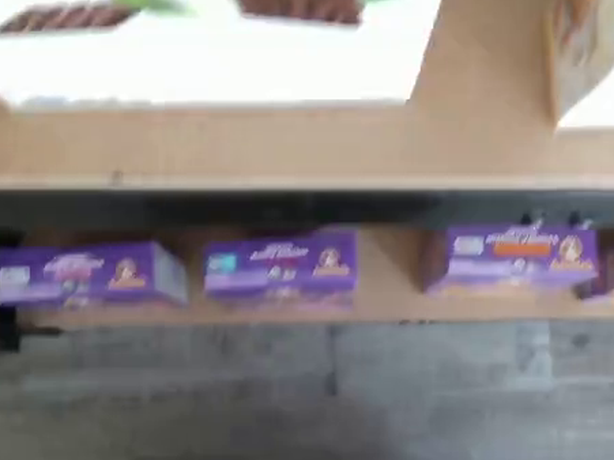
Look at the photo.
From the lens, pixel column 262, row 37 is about 23.5 cm away.
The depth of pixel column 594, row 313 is 94.2 cm.
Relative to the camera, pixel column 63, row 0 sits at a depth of 21.4 cm.
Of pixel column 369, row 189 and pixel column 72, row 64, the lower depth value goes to pixel column 72, row 64.
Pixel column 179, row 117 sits 30.0 cm from the camera.
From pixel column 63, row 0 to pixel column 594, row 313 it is 84.4 cm.
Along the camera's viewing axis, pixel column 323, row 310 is 92.8 cm out.
